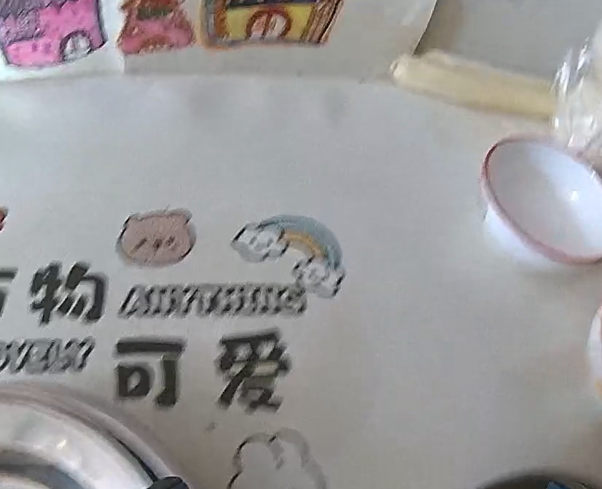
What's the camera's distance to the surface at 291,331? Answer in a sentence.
Along the camera's viewing axis, the surface at 291,331 is 25.4cm out.
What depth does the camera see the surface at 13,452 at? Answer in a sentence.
The z-distance from the camera to the surface at 13,452 is 18.6cm.
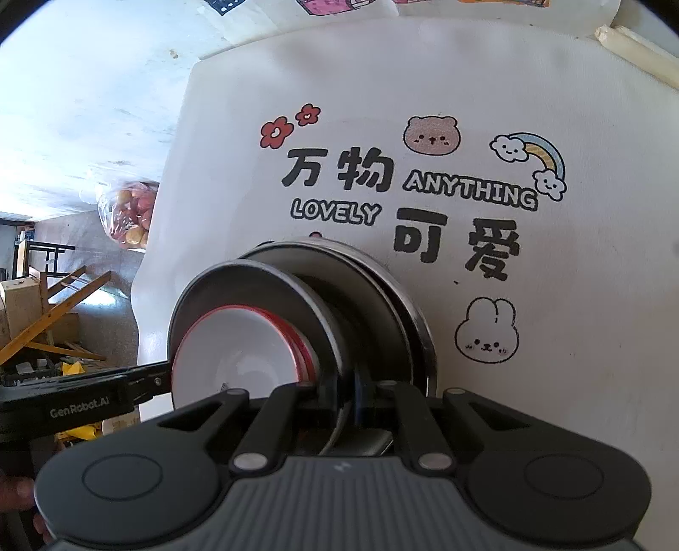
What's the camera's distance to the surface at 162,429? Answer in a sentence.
Along the camera's viewing axis, the surface at 162,429 is 6.0cm out.
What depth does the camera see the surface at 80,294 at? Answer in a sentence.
The z-distance from the camera to the surface at 80,294 is 116.6cm.
